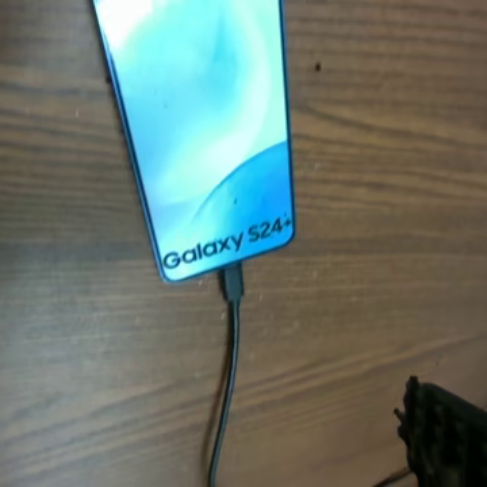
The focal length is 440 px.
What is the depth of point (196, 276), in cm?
23.5
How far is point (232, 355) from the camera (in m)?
0.265
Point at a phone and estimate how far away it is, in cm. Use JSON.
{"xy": [195, 49], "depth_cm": 17.5}
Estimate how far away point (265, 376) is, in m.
0.289
